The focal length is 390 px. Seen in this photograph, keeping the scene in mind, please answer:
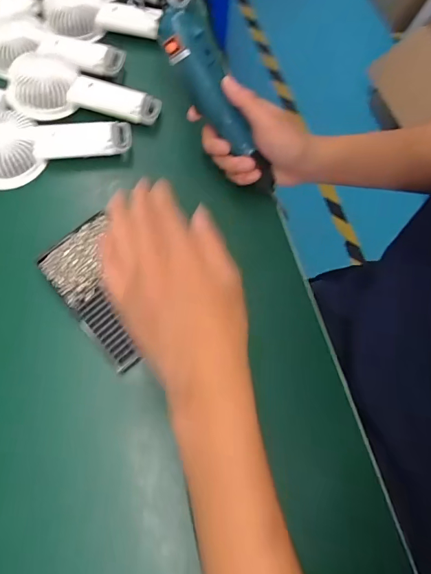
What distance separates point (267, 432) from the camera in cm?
40.4

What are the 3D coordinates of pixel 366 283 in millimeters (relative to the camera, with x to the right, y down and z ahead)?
(171, -14, 521)

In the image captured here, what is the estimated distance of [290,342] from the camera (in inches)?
17.75

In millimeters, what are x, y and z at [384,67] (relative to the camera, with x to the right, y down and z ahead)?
(488, -666, 1180)

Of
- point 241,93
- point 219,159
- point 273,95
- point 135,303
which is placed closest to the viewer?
point 135,303

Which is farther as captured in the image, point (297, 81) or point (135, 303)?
point (297, 81)

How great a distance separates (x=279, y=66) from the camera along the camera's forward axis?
1376 mm

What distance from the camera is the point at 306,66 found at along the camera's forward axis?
1440 mm

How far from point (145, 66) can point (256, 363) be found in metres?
0.385

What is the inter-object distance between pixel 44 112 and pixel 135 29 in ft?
0.568

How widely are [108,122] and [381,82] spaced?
109.5 centimetres

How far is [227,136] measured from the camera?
15.27 inches

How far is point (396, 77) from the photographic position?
3.862ft

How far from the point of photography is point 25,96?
383mm

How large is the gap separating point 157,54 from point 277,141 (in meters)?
0.223

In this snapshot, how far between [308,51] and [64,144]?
1.371m

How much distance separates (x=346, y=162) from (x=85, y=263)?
0.945ft

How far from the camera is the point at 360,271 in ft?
1.780

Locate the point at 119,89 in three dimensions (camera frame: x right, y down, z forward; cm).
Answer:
(-11.5, -23.7, 42.0)

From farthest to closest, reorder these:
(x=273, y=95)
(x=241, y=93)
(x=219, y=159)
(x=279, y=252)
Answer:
(x=273, y=95) > (x=279, y=252) > (x=219, y=159) > (x=241, y=93)

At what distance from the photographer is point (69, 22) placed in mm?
428

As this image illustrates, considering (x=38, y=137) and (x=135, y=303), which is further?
(x=38, y=137)

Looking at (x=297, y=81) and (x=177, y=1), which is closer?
(x=177, y=1)
